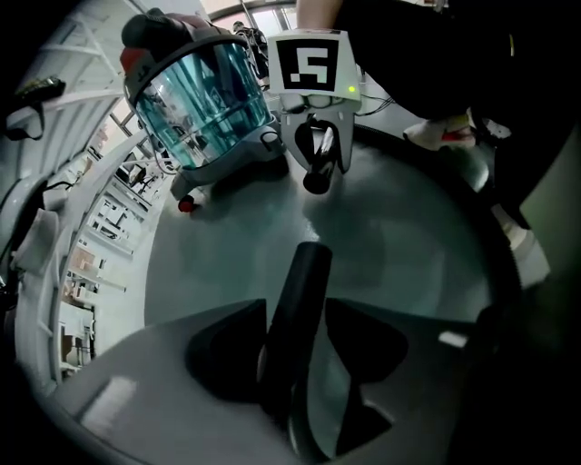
What is the depth value of the black tube at (304, 291), in centimetres? Return JSON.
Answer:
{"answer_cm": 8.2}
What's the z-distance of the spot at (405, 187) from the camera, in centimetres? Return JSON.
Answer:
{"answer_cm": 20.0}
Based on this photo, what's the distance between the grey floor at (399, 236) and the spot at (166, 202), in centimetres? Return JSON.
Answer:
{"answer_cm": 80.7}
Which object has the greater depth, the spot at (166, 202) or the spot at (390, 252)? Return JSON.
Answer:
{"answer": "spot at (166, 202)"}
what's the real distance the spot at (219, 133) to the black tube at (304, 291)
Report lengths in centimetres. Return JSON.
Answer:
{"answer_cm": 31.9}
The spot at (367, 269) or the spot at (219, 133), farther from camera? Return JSON.
Answer:
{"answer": "spot at (219, 133)"}
